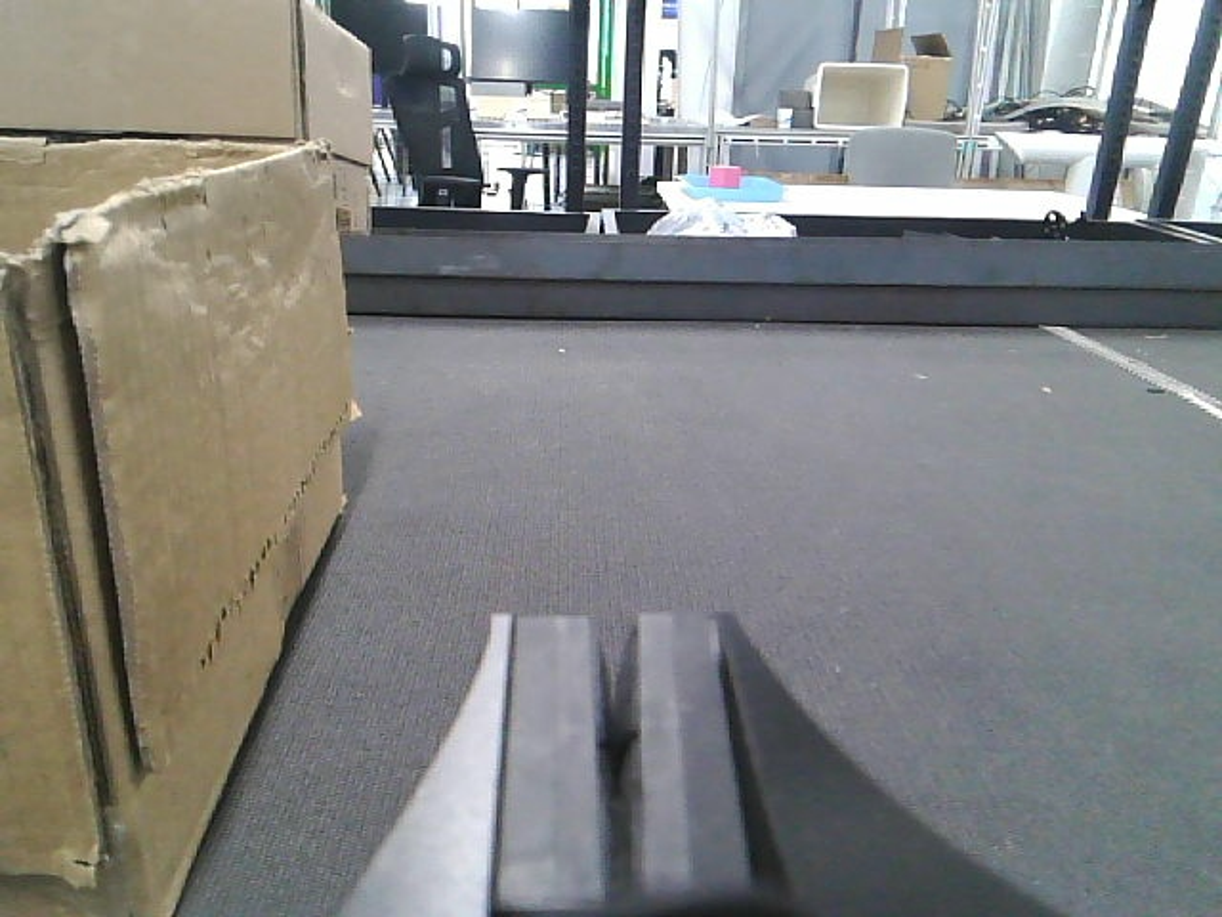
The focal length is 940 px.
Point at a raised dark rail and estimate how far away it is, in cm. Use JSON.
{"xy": [764, 268], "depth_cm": 91.9}
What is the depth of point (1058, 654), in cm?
41.1
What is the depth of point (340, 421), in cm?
49.8
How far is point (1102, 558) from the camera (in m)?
0.493
